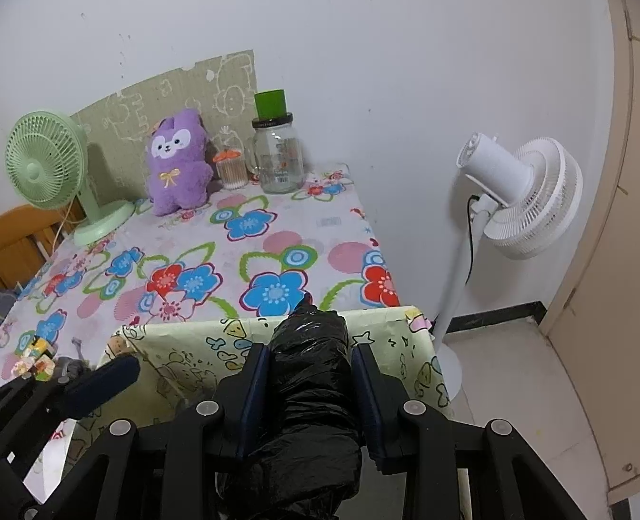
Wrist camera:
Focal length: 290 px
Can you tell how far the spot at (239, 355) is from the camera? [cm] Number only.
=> 16.8
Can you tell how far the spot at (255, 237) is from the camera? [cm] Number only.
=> 41.8
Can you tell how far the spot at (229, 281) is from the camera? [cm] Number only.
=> 34.5
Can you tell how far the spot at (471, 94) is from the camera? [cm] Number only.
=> 54.5
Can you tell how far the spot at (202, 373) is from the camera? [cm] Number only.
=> 17.8
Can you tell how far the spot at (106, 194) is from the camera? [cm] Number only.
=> 62.2
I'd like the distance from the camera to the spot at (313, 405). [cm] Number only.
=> 9.1
